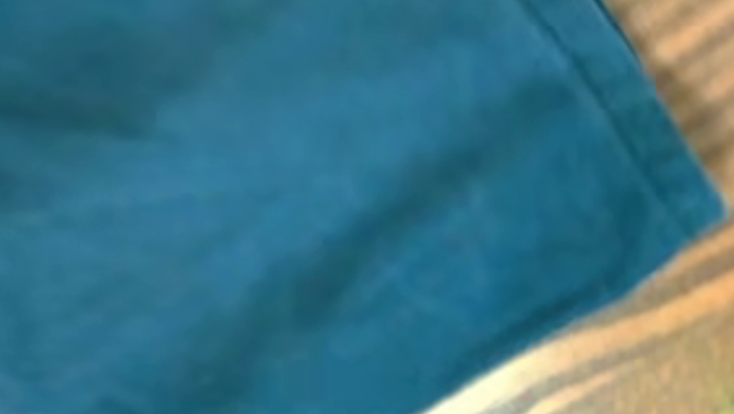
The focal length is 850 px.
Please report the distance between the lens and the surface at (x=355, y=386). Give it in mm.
216mm
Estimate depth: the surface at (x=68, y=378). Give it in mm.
218mm
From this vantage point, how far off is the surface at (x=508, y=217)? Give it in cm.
19cm
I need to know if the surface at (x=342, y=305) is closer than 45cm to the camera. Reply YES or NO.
YES
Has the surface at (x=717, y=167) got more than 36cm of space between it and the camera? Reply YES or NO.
NO
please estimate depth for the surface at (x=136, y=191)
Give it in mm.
186mm
